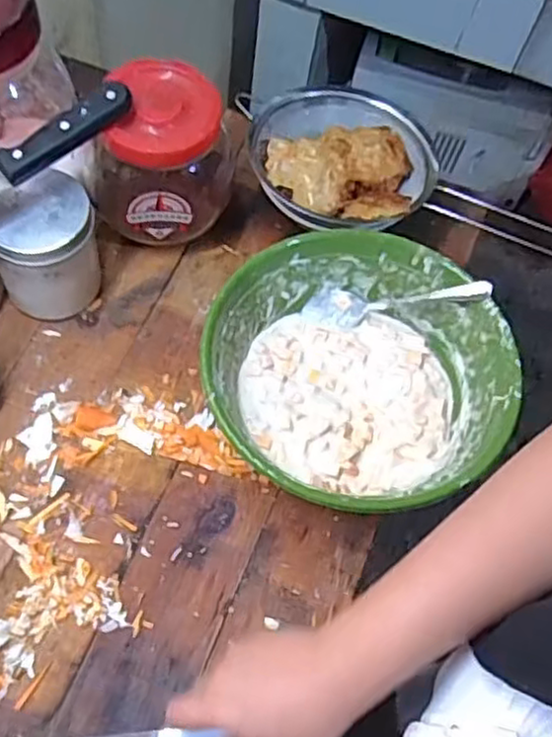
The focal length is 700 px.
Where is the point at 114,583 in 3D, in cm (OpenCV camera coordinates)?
(-12.7, 16.8, 52.8)

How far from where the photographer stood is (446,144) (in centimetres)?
169.8

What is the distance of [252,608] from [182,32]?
1273mm

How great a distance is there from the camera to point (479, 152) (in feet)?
5.536

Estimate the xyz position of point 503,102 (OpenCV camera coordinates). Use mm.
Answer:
(472, -555, 1558)

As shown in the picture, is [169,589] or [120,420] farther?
[120,420]

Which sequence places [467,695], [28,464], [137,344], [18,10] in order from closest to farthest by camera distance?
[467,695] → [18,10] → [28,464] → [137,344]

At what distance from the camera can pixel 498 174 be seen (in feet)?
5.660

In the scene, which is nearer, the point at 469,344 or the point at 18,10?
the point at 18,10

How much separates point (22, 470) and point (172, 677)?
0.206 metres

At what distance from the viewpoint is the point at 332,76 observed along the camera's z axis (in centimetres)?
154.7

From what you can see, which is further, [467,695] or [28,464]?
[28,464]

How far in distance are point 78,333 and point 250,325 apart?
0.158 meters

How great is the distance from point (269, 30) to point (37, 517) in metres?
1.199

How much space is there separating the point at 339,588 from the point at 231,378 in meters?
0.189

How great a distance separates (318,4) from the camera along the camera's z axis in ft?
4.467

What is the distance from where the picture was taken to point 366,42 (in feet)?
4.714

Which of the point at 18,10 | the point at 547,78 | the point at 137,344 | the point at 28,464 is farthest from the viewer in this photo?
the point at 547,78

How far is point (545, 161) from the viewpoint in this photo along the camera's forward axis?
164.5 cm

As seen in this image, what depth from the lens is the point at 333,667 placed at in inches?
16.09

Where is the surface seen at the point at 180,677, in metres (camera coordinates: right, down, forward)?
(-0.071, 0.227, 0.498)

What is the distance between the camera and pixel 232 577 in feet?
1.772

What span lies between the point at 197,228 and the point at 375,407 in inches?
8.98
